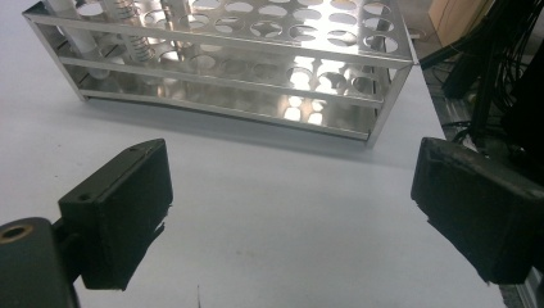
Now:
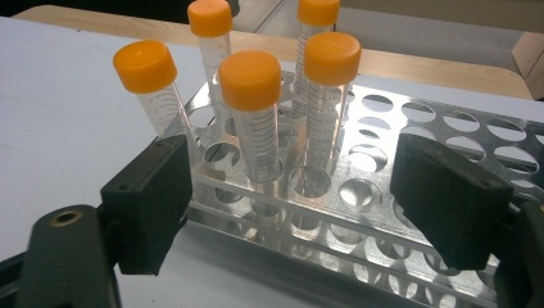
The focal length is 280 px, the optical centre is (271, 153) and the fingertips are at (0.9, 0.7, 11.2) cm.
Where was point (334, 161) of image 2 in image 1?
[188, 8]
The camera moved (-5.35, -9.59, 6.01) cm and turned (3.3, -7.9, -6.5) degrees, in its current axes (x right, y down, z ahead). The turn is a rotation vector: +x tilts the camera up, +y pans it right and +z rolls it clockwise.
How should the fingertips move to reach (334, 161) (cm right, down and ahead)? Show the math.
In image 1: (188, 8)
Lens distortion: small
Without the rotation = (188, 8) rotated by (-3.3, 7.9, 6.5) degrees = (245, 26)
Parallax in y = 26 − 161 = -135 px
Pixels from centre = 26 − 153 = -127 px
Depth = (focal length × move down − pixels from centre × move ahead) ÷ parallax = (280 × (-9.59) − (-127) × 6.01) ÷ (-135) = (-2685.2 − (-763.27)) ÷ (-135) = -1921.93 ÷ (-135) = 14.2 cm
Right of the camera = (x − centre x) × depth ÷ focal length = (334 − 271) × 14.2 ÷ 280 = 3.2 cm
Down from the camera = (y − centre y) × depth ÷ focal length = (161 − 153) × 14.2 ÷ 280 = 0.4 cm
From the fingertips = (right, down, depth) − fingertips = (3.2, 0.4, 14.2) − (0.9, 0.7, 11.2) = (2.3, -0.3, 3.0) cm
Would closing now pinch that exact spot? no
